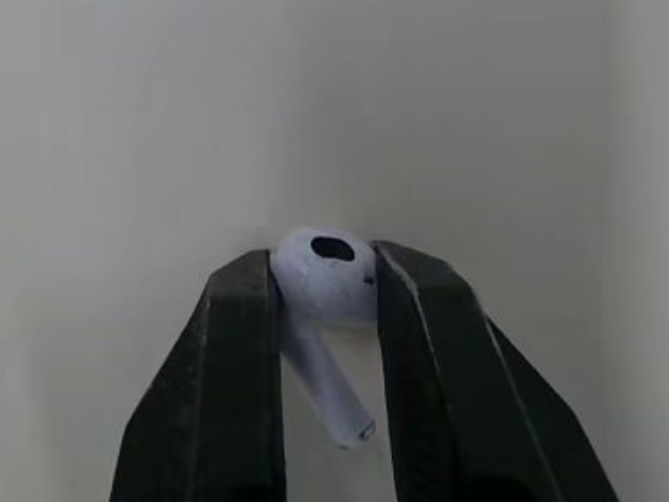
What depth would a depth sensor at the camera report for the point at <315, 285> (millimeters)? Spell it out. ninety-one millimetres
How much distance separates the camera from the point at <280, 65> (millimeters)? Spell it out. ninety-nine millimetres
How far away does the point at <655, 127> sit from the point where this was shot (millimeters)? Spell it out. one hundred nine millimetres
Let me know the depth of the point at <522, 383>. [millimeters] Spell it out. seventy-one millimetres
